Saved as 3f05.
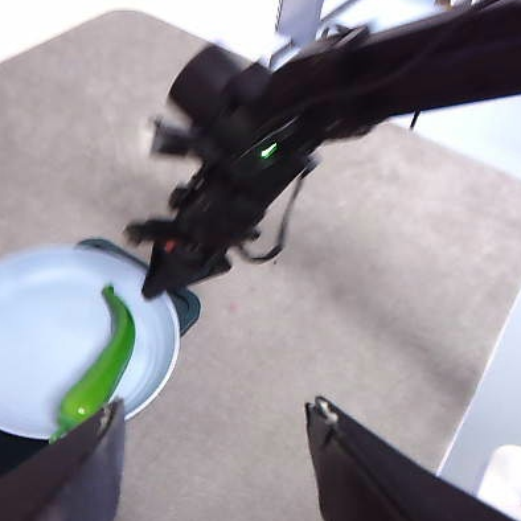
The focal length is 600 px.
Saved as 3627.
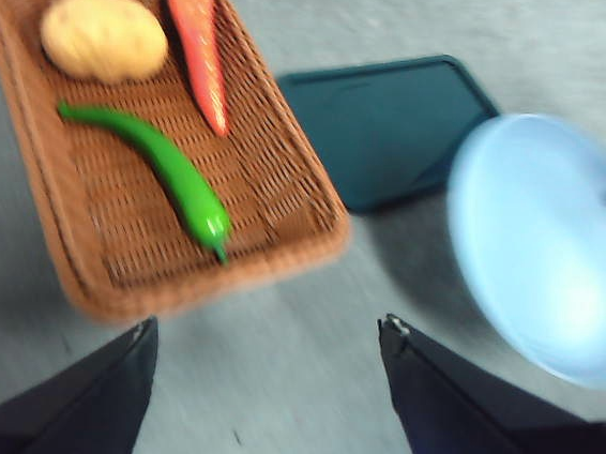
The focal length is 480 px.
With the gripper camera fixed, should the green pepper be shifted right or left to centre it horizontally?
right

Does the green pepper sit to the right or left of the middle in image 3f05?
left

